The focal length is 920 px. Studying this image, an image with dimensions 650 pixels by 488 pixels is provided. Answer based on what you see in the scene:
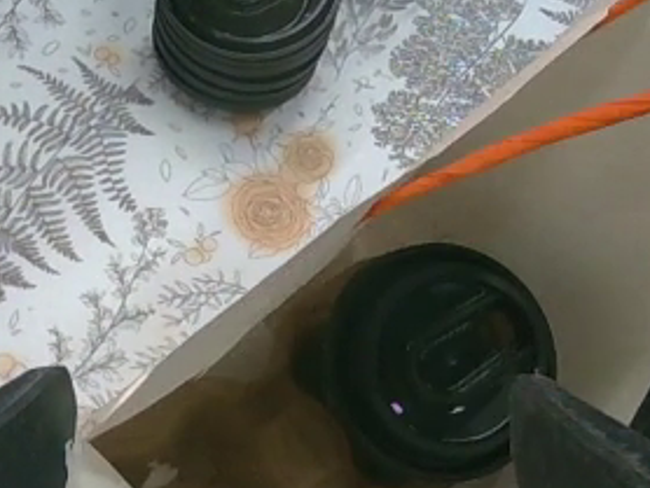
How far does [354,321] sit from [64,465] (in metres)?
0.192

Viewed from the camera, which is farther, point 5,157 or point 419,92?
point 419,92

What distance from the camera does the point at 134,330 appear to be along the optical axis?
1.427 ft

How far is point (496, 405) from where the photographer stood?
0.333 meters

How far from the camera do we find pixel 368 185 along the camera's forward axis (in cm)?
50.2

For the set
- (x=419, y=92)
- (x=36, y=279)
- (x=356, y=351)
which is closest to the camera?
(x=356, y=351)

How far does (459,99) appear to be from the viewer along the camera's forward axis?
1.781 feet

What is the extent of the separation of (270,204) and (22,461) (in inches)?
14.28

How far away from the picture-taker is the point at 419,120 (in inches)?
20.84

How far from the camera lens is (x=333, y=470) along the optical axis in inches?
15.29

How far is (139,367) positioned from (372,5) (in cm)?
26.3

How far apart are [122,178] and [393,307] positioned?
0.196 meters

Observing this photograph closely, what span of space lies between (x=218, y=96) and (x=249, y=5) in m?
0.050

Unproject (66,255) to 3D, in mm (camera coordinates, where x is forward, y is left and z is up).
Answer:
(441, 125, -6)

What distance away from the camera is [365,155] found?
50.9 centimetres

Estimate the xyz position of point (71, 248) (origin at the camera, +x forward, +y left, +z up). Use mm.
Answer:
(443, 124, -2)

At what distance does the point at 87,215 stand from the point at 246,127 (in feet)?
0.329

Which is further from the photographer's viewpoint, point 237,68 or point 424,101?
point 424,101

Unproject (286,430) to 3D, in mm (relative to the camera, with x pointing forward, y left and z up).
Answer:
(388, 17, -80)

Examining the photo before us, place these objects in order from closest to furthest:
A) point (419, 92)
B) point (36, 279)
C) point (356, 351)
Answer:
point (356, 351) < point (36, 279) < point (419, 92)

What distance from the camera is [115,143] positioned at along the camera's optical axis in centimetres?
47.3

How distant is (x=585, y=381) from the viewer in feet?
1.112
